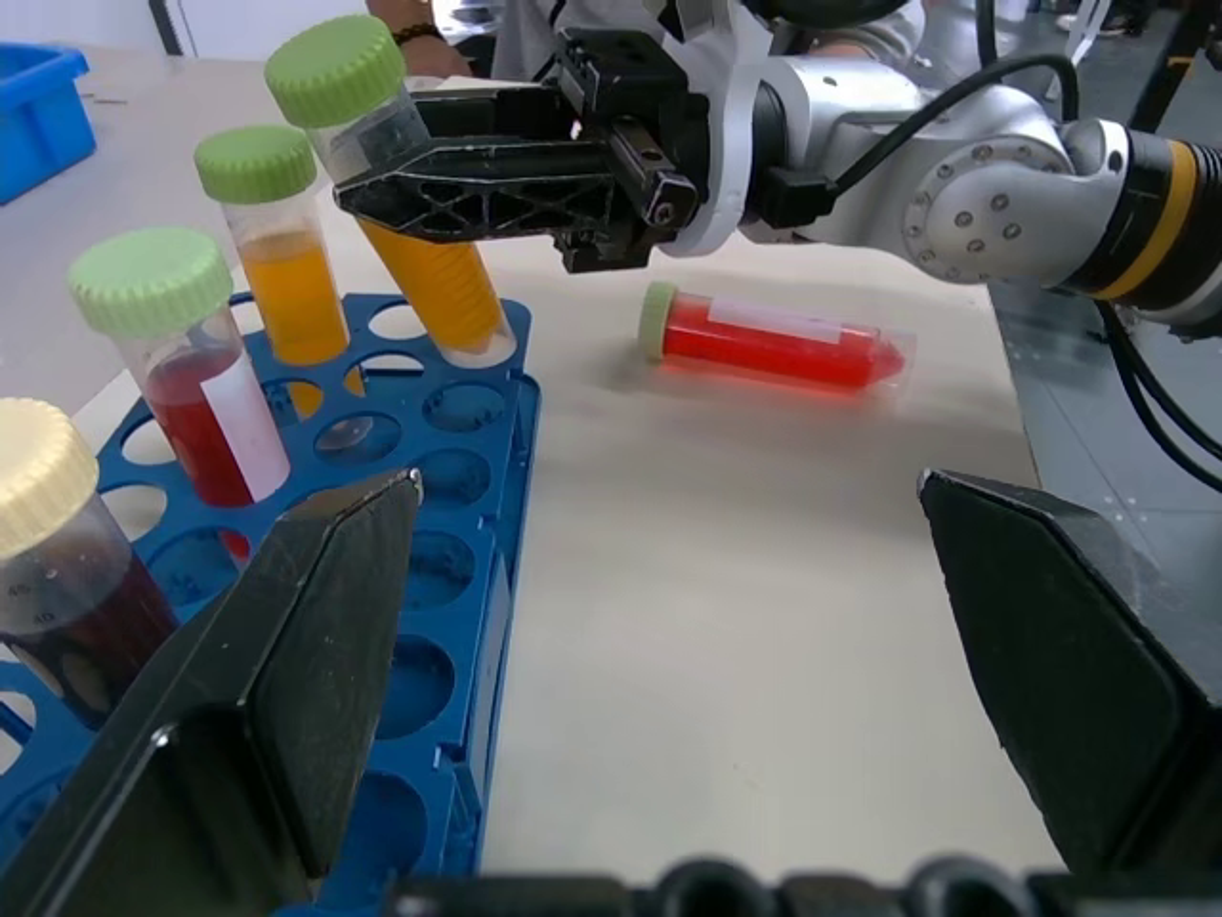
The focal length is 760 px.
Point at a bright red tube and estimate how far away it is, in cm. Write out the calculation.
Location: (774, 342)
Endpoints: (640, 318), (900, 370)
Size in the image = sqrt((900 - 640)^2 + (370 - 318)^2) = 265 px
Physical size ≈ 11.3 cm
Distance from the camera = focal length * physical size / size in the image = 760 * 11.3 / 265 = 32.4 cm
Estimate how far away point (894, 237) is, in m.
0.264
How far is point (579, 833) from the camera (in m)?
0.193
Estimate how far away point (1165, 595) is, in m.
0.065
